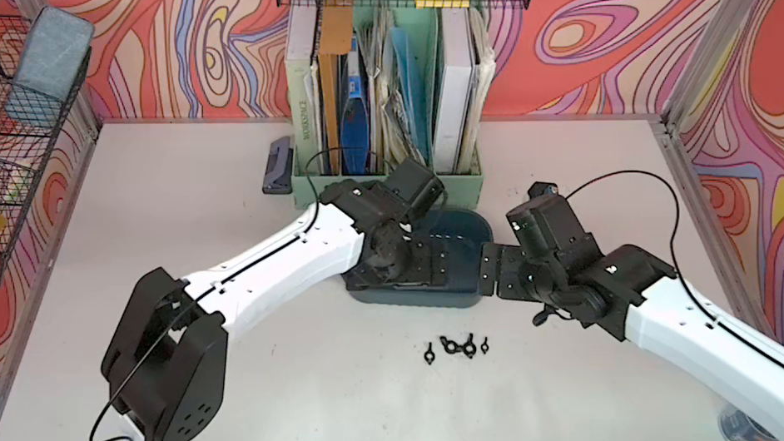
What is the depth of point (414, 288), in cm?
77.4
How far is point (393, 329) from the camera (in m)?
0.957
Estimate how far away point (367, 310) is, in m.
0.967
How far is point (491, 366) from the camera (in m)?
0.916
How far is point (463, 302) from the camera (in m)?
0.971
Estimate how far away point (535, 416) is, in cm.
86.6
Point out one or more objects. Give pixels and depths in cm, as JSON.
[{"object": "white binder", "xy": [455, 62], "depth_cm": 93.8}, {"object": "blue folder", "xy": [355, 120], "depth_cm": 97.8}]
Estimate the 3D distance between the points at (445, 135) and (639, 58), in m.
0.437
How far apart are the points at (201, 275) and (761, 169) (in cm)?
94.4
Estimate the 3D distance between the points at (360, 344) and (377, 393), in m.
0.079
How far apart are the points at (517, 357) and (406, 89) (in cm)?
43.6
